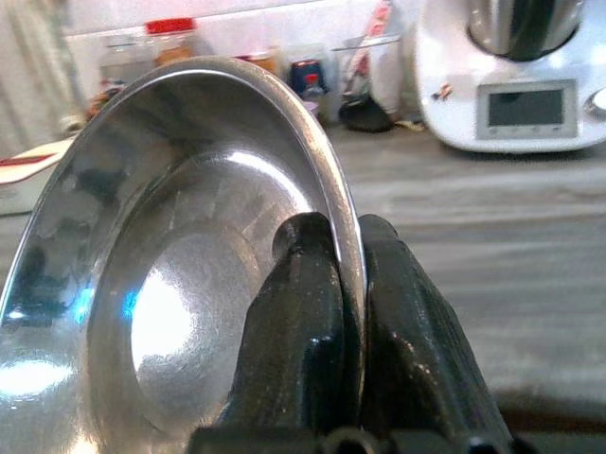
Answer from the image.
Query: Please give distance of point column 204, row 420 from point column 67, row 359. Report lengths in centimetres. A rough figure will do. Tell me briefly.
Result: The distance separating point column 204, row 420 and point column 67, row 359 is roughly 7 cm.
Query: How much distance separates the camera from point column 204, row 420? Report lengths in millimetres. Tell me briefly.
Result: Point column 204, row 420 lies at roughly 132 mm from the camera.
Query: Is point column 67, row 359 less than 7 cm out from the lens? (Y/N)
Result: N
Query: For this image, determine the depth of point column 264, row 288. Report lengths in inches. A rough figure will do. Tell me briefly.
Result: Relative to the camera, point column 264, row 288 sits at a depth of 3 in.
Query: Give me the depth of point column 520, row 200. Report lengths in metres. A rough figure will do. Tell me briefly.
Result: In camera coordinates, point column 520, row 200 has a depth of 0.41 m.
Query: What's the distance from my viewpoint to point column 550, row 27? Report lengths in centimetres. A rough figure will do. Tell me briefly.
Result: Looking through the camera, point column 550, row 27 is about 50 cm away.
